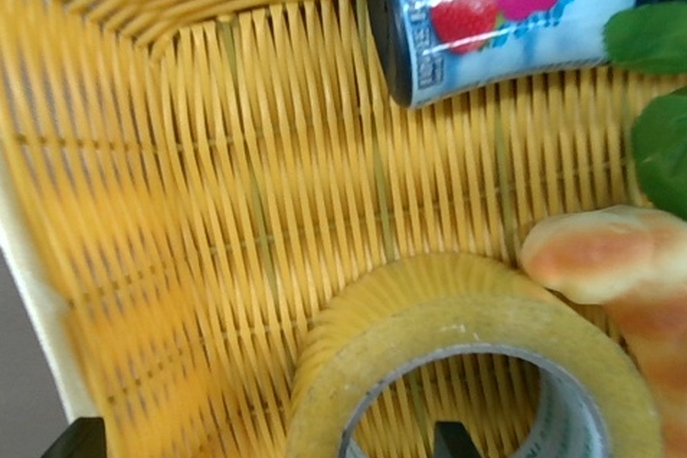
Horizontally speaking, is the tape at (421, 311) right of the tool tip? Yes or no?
yes

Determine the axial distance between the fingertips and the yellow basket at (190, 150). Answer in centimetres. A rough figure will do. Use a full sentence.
The remaining forward travel before the fingers are even with the yellow basket at (190, 150) is 4 cm.

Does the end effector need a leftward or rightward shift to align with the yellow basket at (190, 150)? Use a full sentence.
Relative to the gripper, the yellow basket at (190, 150) is on the left.

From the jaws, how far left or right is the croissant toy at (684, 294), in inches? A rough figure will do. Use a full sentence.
Compared with the fingertips, the croissant toy at (684, 294) sits off to the side by 5 in right.

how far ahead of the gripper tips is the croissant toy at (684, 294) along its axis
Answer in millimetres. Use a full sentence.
Projected onto the approach axis, the distance from the fingertips to the croissant toy at (684, 294) comes to 10 mm.

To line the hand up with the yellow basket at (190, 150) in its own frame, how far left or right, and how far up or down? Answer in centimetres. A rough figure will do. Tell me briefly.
You'd move 3 cm left and 8 cm up.

